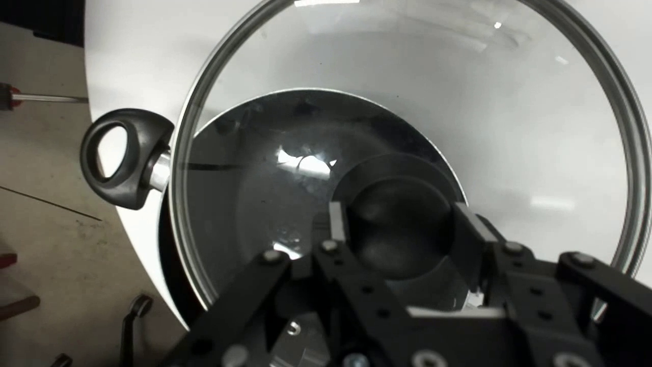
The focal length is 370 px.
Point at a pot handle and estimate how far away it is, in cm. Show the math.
Pixel: (133, 165)
Opposite edges: (120, 207), (129, 108)
Size in pixels = sqrt((129 - 120)^2 + (207 - 108)^2) = 99 px
True size ≈ 8.0 cm
Depth = focal length * true size / size in pixels = 370 * 8.0 / 99 = 29.9 cm
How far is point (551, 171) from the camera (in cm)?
35.6
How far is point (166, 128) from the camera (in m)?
0.29
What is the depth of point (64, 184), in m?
1.25
